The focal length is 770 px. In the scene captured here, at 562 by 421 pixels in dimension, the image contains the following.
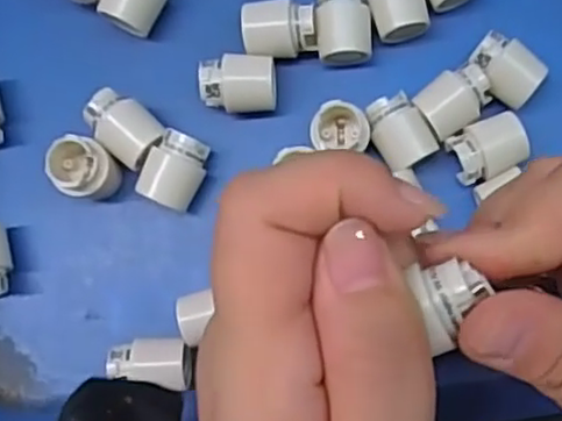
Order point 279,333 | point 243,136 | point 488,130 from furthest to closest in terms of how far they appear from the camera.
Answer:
point 243,136
point 488,130
point 279,333

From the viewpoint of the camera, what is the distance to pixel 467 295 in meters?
0.164

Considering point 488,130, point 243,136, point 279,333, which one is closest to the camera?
point 279,333

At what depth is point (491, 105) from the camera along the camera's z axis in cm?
29.0

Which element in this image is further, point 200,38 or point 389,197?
point 200,38

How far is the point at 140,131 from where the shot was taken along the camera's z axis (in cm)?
29.3

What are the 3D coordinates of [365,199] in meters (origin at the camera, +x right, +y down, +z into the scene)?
(0.017, -0.002, 0.154)

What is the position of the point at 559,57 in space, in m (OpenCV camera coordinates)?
(0.110, -0.061, 0.297)

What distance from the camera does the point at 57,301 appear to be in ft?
1.019

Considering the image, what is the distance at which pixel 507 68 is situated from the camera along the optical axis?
278 mm

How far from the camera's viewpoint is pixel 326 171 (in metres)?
0.153

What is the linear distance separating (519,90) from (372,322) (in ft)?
0.518

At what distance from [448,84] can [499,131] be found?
0.026 metres

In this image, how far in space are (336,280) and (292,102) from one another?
16.0 centimetres

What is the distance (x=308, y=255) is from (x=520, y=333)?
4.9 cm

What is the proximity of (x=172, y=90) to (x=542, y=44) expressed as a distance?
147 millimetres

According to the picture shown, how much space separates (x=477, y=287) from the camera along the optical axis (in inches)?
6.45

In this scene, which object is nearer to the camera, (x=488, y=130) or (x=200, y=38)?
(x=488, y=130)

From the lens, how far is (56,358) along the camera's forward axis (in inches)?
12.09

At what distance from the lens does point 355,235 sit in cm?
15.8

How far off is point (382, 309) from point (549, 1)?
7.76 inches

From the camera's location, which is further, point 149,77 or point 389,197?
point 149,77

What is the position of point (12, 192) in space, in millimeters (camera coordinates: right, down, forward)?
(-103, -6, 318)
